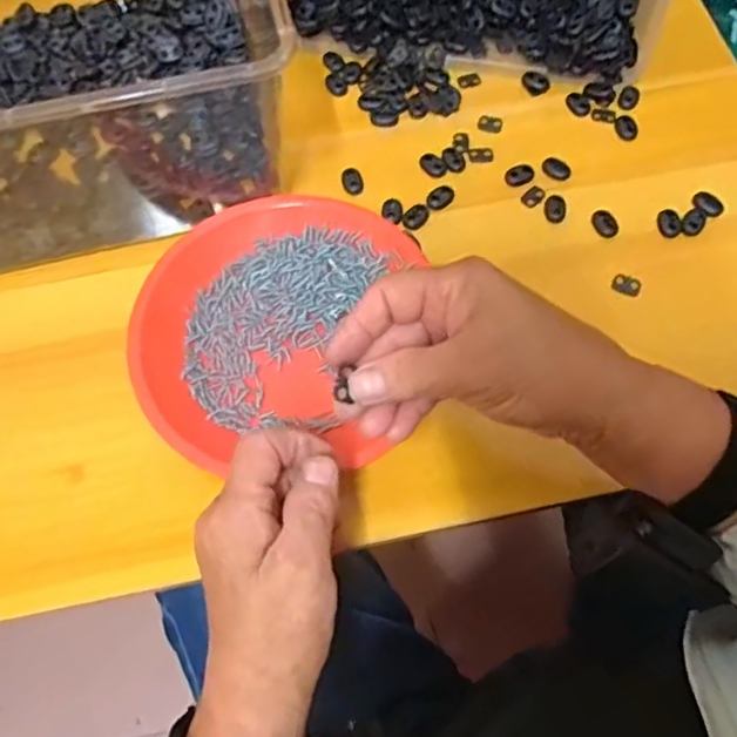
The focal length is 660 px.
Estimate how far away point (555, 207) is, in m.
0.468
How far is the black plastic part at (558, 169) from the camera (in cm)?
48.3
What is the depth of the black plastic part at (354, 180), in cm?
48.4
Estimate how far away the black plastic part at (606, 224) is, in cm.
46.5
